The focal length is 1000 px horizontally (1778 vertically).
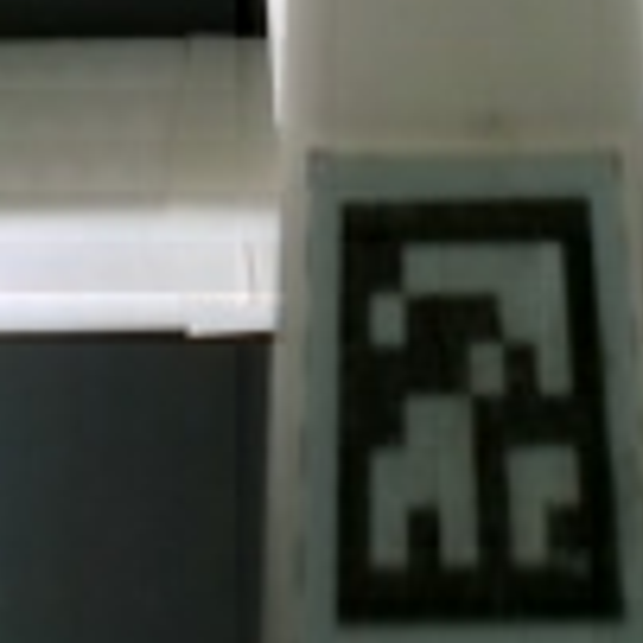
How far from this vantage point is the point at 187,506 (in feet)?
0.989

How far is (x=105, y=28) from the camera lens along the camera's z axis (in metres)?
0.223

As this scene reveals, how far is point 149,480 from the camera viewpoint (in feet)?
0.974

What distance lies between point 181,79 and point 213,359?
2.52 inches

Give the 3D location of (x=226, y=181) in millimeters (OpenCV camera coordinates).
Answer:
(-19, -16, 205)

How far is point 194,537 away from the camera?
0.309 meters

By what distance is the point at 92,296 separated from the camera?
0.703 feet

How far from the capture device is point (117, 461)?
11.57 inches

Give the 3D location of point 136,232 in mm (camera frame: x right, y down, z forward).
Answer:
(-37, -10, 207)

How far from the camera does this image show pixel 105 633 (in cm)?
33.6

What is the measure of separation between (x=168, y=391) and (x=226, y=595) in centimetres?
5.8

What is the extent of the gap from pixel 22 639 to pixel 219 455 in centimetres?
9.3

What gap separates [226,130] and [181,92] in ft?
0.041

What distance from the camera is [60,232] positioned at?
0.682 ft

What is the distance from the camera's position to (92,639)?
1.109 ft

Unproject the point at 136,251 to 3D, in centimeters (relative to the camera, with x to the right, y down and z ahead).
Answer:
(-3.8, -0.8, 20.8)
